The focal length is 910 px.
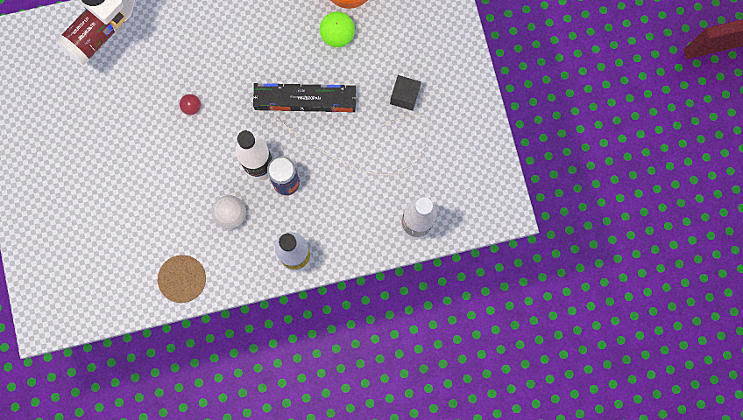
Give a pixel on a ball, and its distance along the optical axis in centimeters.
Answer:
(229, 212), 175.0 centimeters

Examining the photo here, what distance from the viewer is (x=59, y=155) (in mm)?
1830

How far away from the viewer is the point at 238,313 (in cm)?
271.8

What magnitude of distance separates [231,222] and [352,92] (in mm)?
355

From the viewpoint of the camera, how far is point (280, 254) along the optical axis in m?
1.64

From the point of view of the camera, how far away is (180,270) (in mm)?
1793

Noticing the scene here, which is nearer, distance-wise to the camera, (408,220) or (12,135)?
(408,220)

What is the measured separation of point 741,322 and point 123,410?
1.86 metres

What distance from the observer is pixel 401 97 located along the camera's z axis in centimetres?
181.0

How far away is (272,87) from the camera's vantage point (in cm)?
182.2

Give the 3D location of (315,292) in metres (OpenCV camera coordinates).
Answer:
(-0.167, 0.248, 2.732)

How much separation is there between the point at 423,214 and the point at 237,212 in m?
0.39

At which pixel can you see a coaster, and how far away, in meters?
(181, 278), 1.790 meters

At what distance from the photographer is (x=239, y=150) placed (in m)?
1.67

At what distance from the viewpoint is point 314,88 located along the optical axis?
1.82 meters

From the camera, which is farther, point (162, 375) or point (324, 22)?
point (162, 375)

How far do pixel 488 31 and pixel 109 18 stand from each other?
156.6 centimetres

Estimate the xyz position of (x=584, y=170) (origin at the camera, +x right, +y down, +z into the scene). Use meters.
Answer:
(0.657, -0.123, 2.805)

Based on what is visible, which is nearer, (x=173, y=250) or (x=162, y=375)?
(x=173, y=250)
